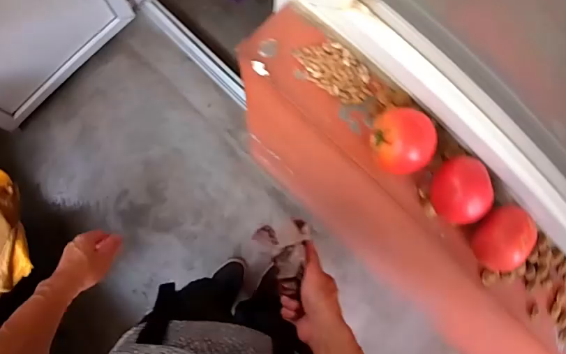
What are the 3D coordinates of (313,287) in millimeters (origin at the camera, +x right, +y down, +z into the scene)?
(42, 151, 570)

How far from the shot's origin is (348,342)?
1.721 ft

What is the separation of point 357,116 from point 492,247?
21.9 centimetres

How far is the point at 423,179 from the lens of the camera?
0.49 meters

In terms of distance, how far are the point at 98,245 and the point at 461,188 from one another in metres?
0.52

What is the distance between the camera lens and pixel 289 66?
0.49 metres

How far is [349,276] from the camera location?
151.6cm

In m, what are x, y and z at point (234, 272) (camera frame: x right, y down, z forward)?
(-0.157, 0.330, 1.440)

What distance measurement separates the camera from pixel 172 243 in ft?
4.83

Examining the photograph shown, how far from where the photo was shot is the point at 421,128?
43.3 centimetres

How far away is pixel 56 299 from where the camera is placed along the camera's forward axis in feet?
1.59

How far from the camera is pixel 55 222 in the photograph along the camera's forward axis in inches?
56.86

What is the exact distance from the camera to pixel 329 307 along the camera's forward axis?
547 mm

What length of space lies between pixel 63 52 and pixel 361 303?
1.40m

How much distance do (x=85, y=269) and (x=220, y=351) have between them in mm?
219

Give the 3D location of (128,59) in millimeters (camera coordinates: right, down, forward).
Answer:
(-587, -439, 1516)
